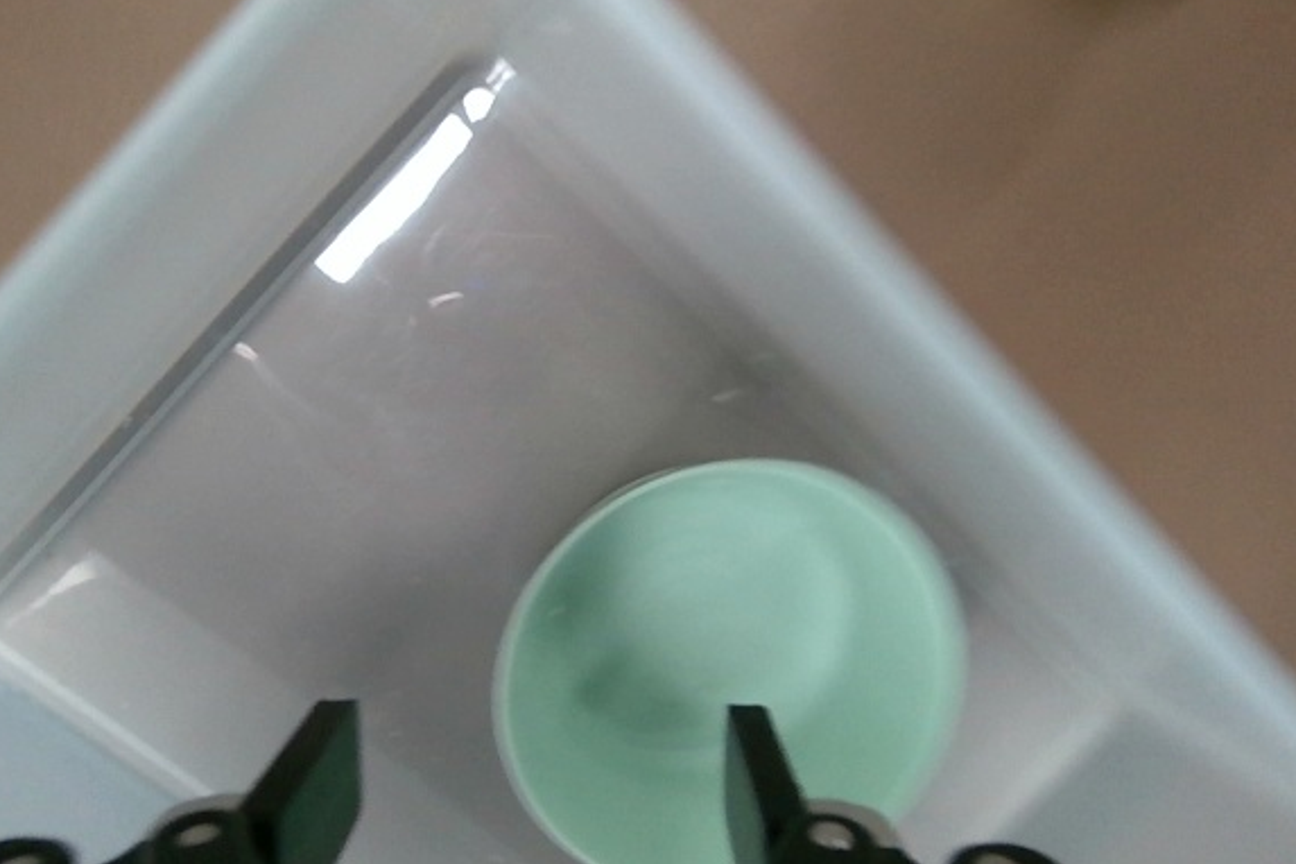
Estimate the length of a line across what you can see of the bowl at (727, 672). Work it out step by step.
Real span ≈ 12.7 cm
Edge pixels: (512, 777), (938, 567)
Span in pixels = √((938 - 512)² + (777 - 567)²) = 475 px
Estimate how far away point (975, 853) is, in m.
0.106
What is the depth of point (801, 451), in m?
0.267
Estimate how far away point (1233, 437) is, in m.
0.286
